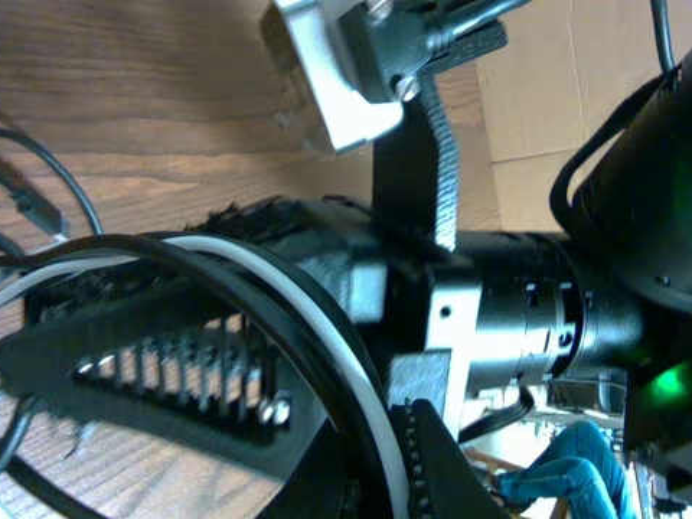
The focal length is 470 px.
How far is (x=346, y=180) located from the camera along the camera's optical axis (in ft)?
1.661

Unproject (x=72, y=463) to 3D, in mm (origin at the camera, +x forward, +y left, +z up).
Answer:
(286, 159, -119)

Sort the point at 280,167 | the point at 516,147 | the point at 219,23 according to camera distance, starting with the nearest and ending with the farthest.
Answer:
the point at 219,23
the point at 280,167
the point at 516,147

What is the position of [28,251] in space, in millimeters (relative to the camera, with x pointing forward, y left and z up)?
(275, 176, 4)

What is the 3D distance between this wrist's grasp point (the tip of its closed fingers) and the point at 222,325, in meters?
0.042

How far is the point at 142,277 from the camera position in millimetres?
112

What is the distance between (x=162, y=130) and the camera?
34.3 cm

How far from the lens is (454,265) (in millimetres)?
108

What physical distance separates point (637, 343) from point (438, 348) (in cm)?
8.2

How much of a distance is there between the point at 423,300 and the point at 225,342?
1.82 inches

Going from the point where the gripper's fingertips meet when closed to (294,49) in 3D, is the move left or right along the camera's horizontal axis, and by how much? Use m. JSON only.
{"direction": "left", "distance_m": 0.020}

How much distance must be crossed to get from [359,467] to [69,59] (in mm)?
324

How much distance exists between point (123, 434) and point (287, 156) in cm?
26.0

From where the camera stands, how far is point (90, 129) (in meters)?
0.305

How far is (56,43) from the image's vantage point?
0.293m

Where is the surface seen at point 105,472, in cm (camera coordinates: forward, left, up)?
(29.9, 14.7, -13.1)

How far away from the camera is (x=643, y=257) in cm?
12.4

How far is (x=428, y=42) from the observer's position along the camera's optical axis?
0.372ft

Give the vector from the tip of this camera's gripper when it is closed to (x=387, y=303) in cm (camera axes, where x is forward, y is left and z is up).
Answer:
(2.0, -0.3, 2.3)

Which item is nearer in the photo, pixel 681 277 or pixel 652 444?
pixel 681 277

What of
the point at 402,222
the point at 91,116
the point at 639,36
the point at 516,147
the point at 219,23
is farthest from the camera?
the point at 516,147

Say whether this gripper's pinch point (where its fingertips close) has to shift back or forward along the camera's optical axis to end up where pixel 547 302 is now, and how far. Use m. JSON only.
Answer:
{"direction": "forward", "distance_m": 0.039}

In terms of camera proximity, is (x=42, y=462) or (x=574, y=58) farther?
(x=574, y=58)

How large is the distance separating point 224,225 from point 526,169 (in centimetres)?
79.9

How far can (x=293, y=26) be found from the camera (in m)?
0.114

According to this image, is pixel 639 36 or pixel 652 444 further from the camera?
pixel 639 36

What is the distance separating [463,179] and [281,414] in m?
0.697
